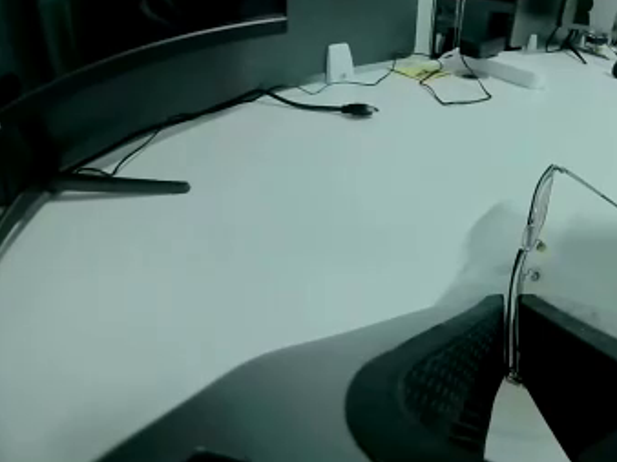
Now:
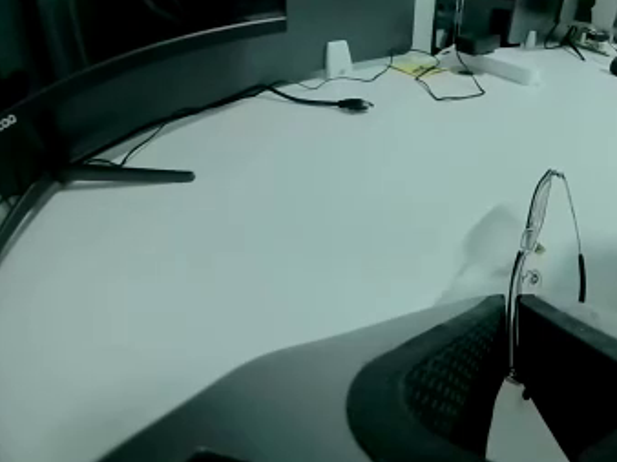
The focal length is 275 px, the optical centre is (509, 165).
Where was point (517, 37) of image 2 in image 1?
[518, 40]
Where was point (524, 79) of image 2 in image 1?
[529, 82]
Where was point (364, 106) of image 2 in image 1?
[368, 111]
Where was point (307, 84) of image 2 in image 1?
[308, 89]
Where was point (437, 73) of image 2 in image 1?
[441, 77]
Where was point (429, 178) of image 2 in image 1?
[439, 185]
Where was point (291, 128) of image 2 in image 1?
[292, 134]
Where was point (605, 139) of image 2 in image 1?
[613, 143]
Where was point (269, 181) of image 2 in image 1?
[270, 190]
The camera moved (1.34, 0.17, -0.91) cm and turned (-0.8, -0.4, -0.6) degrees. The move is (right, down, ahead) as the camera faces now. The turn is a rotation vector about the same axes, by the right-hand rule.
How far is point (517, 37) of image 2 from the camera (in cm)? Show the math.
Same point in image 1: (518, 40)
Lens distortion: too large to triangulate
Depth by eye ~ 83.6 cm
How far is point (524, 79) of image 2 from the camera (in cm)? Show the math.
Same point in image 1: (529, 82)
Lens distortion: small
Without the rotation = (529, 82) rotated by (0.8, 0.4, 0.6) degrees = (532, 78)
Parallax in x = 532 - 524 = 8 px, too small to triangulate
Depth by eye ~ 52.2 cm
